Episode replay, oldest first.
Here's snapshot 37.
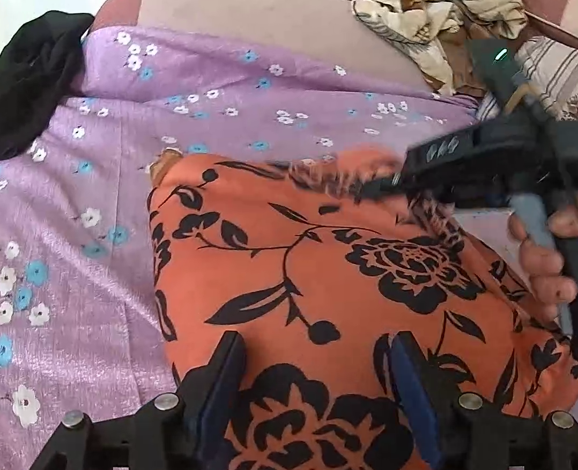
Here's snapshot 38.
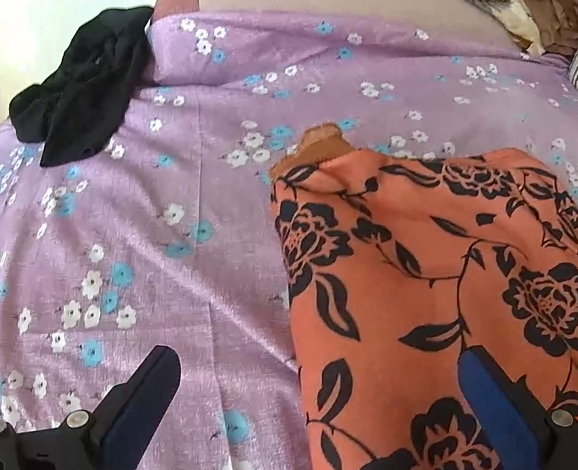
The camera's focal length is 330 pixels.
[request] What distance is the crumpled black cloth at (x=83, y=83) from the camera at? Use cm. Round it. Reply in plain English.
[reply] Close to 41 centimetres.
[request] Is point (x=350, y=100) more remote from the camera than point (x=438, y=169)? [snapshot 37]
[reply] yes
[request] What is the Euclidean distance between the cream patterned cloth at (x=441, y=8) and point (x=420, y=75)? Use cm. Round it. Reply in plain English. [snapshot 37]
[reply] About 19 centimetres, straight-line.
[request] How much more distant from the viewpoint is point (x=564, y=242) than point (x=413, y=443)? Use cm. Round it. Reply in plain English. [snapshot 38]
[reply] About 6 centimetres further away.
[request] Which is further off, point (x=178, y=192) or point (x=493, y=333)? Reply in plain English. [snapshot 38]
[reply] Looks like point (x=178, y=192).
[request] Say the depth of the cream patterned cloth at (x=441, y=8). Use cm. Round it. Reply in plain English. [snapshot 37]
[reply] The depth is 57 centimetres.
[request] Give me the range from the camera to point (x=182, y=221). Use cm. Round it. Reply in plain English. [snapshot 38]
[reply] Point (x=182, y=221) sits about 29 centimetres away.
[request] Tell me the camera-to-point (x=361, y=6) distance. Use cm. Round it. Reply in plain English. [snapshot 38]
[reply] Depth: 45 centimetres.
